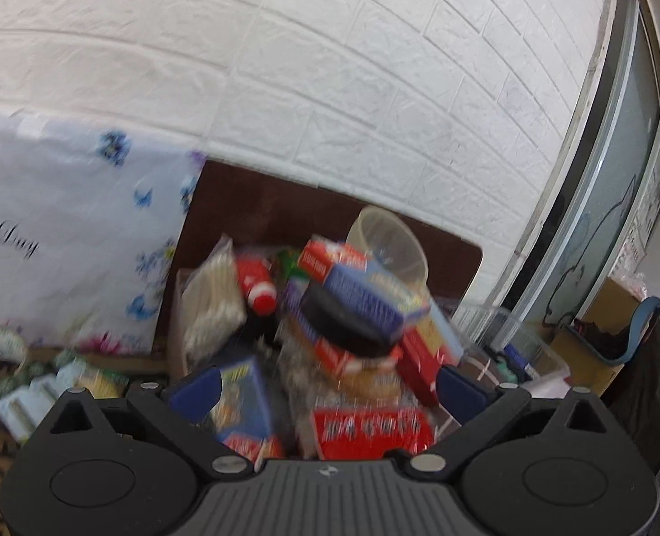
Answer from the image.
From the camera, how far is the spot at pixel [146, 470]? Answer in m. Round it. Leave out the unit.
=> 0.05
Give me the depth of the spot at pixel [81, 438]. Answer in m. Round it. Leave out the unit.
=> 0.05
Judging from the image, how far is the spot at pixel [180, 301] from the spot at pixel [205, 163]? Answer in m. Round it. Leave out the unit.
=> 0.13
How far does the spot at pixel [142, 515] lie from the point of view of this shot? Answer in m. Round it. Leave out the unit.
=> 0.04
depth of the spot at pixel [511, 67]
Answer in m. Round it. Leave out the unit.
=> 0.44
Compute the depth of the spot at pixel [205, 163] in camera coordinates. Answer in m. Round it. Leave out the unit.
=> 0.30
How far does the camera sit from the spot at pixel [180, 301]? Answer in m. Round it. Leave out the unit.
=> 0.29
